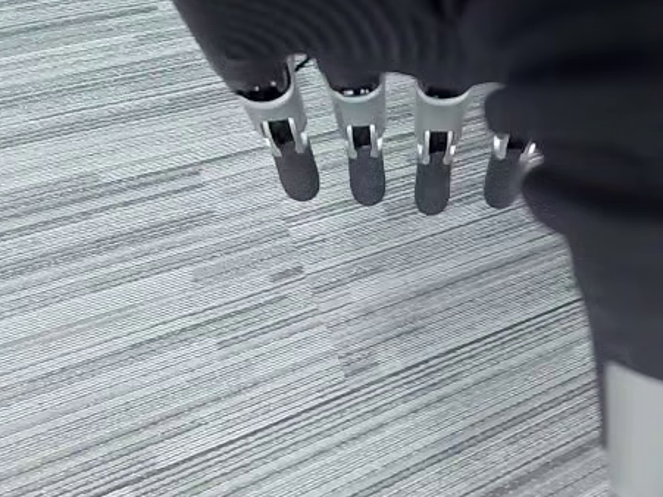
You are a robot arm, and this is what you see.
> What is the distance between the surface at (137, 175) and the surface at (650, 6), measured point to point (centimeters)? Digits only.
65.6
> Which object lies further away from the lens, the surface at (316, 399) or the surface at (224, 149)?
surface at (224, 149)
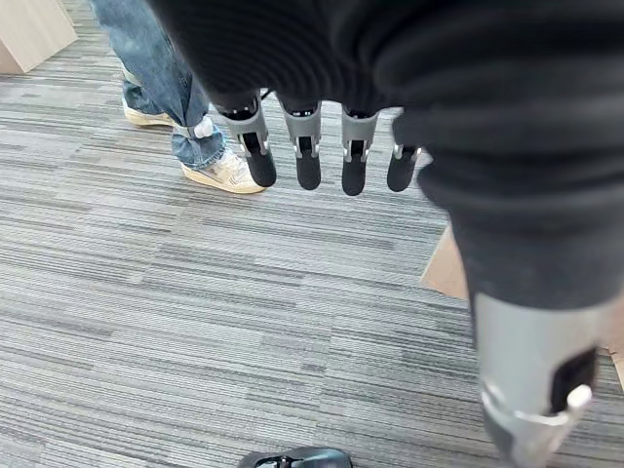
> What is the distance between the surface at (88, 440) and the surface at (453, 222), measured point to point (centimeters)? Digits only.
65.6
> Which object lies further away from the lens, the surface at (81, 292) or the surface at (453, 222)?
surface at (81, 292)
